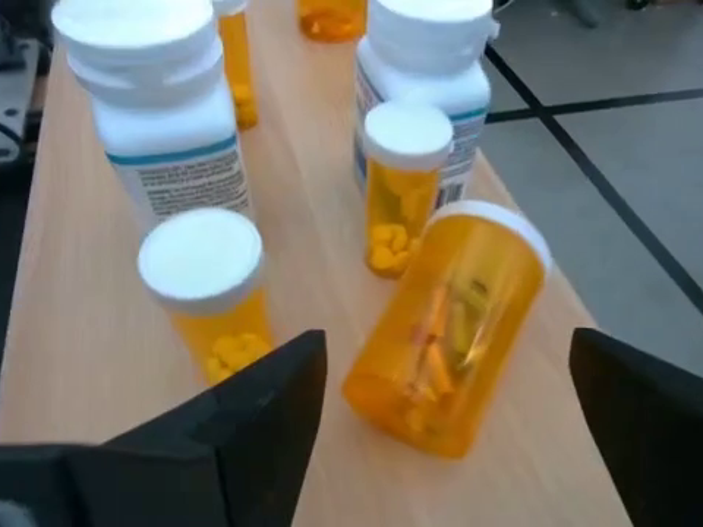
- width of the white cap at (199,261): 0.026m.
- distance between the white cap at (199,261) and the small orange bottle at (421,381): 0.060m.
